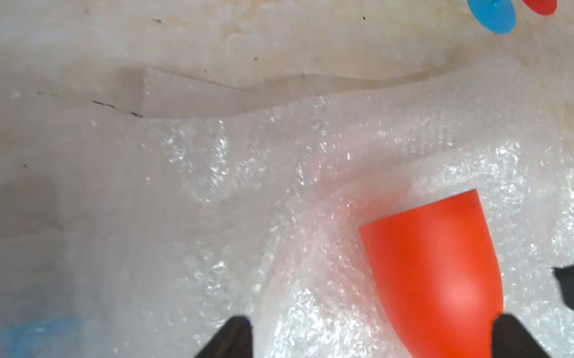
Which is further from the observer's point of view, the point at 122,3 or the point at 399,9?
the point at 399,9

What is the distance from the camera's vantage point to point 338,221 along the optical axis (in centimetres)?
29.1

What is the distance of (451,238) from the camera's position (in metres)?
0.222

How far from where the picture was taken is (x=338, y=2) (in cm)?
36.2

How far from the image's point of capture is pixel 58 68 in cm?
29.3

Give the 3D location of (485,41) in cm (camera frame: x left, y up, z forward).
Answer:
(-23.1, 14.8, 40.1)

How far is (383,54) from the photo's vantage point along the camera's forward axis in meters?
0.362

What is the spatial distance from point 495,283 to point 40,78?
31.6 centimetres

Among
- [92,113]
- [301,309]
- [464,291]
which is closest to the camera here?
[464,291]

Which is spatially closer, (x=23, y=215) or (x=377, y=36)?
(x=23, y=215)

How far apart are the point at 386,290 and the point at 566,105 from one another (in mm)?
351

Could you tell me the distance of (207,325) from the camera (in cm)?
22.7

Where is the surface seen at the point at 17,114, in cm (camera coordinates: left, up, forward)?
(16.3, 4.1, 28.2)

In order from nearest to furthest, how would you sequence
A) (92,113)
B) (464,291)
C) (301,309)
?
(464,291) < (301,309) < (92,113)

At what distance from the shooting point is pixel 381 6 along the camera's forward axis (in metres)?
0.375

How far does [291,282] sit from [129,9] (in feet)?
0.740

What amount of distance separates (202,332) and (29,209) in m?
0.131

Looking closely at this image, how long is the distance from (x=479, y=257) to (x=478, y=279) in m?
0.012

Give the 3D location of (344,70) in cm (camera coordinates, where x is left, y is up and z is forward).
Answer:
(-5.4, 9.4, 34.6)

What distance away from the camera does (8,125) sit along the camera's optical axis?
0.279 meters

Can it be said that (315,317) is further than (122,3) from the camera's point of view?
No

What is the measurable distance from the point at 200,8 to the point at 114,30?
0.212 ft

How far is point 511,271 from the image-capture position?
1.026 ft
